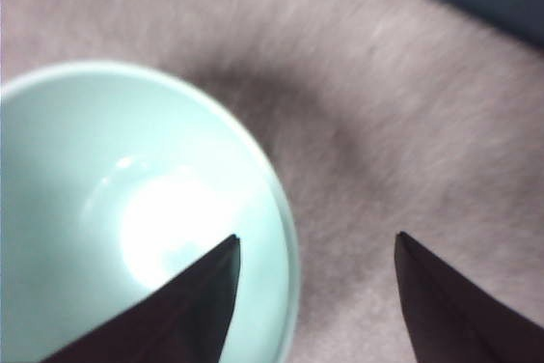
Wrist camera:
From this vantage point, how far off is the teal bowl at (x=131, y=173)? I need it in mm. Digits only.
172
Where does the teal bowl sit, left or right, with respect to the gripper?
left
